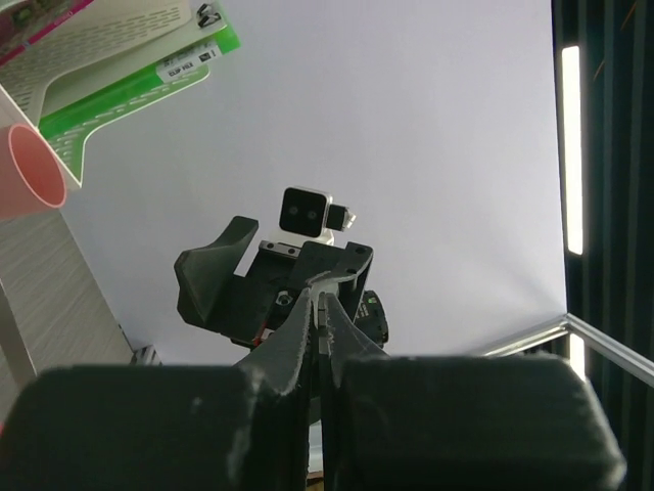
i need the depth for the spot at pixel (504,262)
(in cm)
90.7 centimeters
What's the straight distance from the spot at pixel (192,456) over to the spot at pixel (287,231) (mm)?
346 millimeters
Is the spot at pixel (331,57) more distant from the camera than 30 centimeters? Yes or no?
yes
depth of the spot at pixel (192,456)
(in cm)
2.9 centimeters
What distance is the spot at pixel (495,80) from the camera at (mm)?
764 millimeters
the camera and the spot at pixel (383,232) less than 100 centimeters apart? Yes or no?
yes
